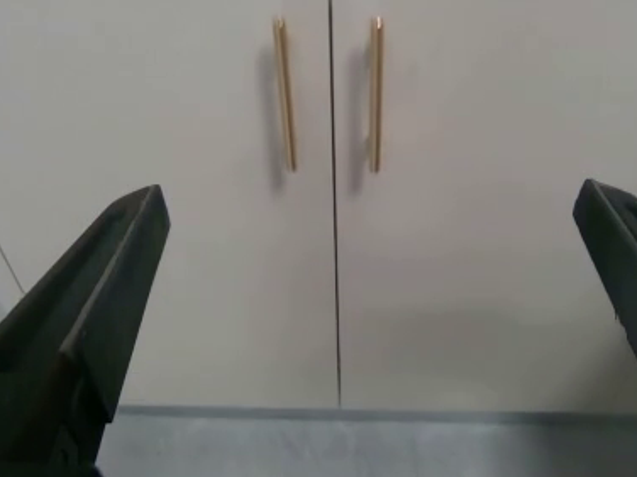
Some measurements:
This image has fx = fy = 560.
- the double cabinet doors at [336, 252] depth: 0.645 m.
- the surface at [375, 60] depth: 0.455 m.
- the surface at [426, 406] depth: 0.845 m.
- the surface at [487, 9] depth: 0.456 m.
